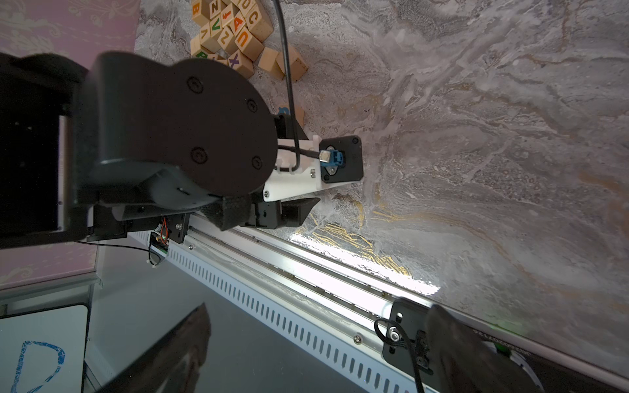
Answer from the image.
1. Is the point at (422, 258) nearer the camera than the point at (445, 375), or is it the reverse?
the point at (445, 375)
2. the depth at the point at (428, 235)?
9.9 in
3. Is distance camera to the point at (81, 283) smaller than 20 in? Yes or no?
no
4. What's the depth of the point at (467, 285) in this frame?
9.1 in
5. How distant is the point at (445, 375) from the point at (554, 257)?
8.2 in
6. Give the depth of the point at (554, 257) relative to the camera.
7.9 in
